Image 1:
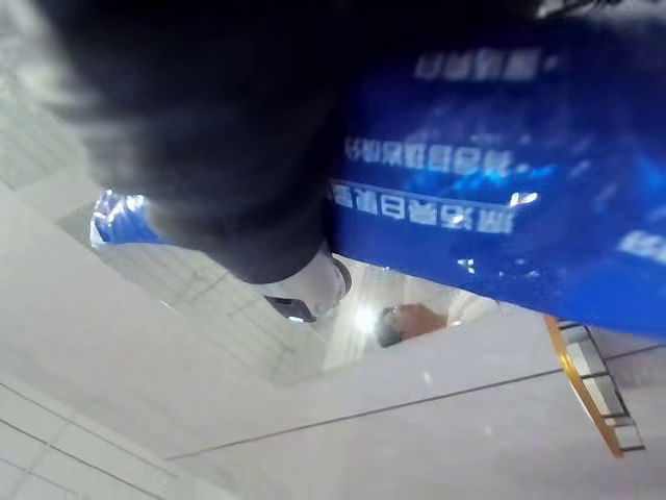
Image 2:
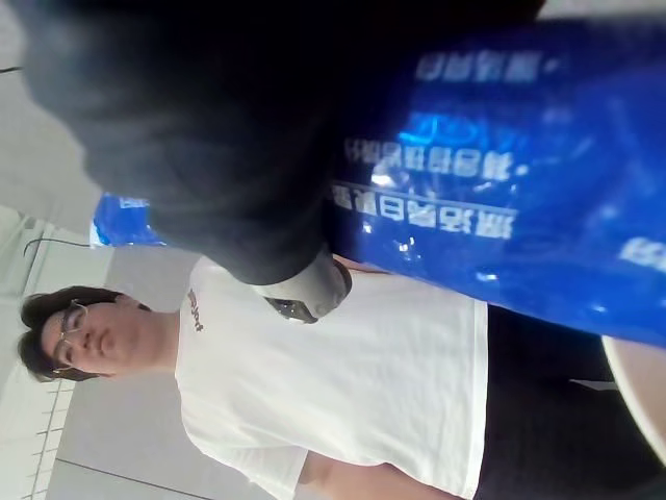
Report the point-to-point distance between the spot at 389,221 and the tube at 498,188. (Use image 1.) 2.7cm.
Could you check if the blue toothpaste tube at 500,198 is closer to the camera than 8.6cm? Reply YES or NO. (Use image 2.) YES.
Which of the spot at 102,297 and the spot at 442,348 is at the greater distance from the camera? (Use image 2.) The spot at 102,297.
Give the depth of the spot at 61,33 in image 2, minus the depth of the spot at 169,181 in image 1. -2.3cm.
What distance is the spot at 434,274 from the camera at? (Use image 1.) 8.7cm.
